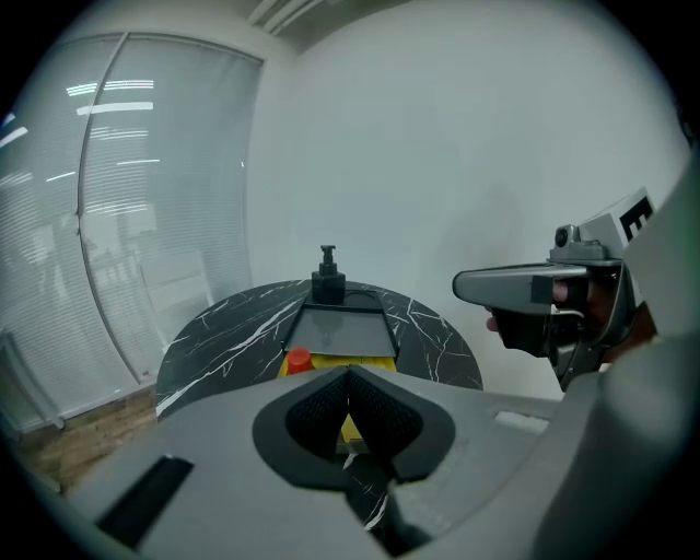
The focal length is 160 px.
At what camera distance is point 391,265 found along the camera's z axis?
0.747m

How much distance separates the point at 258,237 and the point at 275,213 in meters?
0.232

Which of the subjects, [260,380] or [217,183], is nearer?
[260,380]

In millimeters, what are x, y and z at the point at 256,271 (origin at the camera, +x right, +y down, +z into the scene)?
(-709, -64, 1152)

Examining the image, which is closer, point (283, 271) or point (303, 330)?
point (303, 330)

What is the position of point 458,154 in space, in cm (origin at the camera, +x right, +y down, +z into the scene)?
(43.0, -49.8, 48.9)

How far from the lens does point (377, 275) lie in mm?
789

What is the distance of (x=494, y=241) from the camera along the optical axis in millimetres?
507

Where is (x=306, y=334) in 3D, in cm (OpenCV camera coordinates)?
(-8.4, 10.5, 30.7)

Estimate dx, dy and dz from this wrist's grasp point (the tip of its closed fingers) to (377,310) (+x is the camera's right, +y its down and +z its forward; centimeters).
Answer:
(6.0, 2.0, 28.8)

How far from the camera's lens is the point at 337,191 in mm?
791

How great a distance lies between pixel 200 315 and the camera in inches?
16.16

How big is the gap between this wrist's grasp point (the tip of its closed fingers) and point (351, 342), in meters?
0.197

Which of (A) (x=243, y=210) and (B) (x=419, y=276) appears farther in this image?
(A) (x=243, y=210)

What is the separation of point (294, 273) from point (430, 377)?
0.935 m

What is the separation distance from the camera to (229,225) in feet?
3.131

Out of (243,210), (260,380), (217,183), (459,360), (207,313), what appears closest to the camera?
(260,380)

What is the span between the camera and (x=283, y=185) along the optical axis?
91.2cm

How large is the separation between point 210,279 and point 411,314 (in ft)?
4.044

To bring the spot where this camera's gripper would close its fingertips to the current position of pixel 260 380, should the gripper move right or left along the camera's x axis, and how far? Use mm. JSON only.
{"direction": "left", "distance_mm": 173}

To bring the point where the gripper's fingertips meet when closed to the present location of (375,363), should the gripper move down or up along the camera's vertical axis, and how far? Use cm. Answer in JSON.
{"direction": "down", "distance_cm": 8.9}

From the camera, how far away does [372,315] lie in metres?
0.390

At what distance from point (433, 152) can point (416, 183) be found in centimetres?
15.3

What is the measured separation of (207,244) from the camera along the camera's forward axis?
2.844 feet

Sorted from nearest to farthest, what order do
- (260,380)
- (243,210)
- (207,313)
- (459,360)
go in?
(260,380) < (459,360) < (207,313) < (243,210)

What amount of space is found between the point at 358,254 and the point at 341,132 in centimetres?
66.7

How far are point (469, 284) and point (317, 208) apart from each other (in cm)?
88.5
